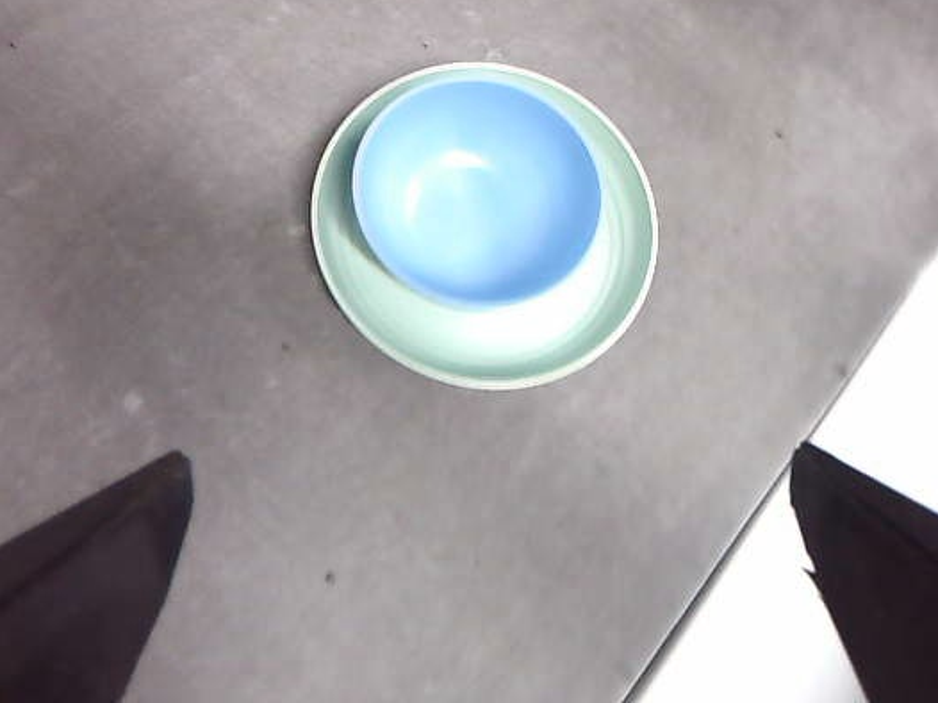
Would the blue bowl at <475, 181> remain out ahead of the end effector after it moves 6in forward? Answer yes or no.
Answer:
Yes
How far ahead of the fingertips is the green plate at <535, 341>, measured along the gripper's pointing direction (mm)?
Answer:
320mm
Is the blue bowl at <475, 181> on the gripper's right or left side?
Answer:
Left
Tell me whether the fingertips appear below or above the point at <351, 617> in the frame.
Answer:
Above
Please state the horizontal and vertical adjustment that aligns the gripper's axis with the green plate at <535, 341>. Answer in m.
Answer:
Right 0.02m / down 0.13m
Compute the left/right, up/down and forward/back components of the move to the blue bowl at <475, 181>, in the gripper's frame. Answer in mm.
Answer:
Left 13mm / down 46mm / forward 374mm
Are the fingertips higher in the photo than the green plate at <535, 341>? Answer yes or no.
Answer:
No
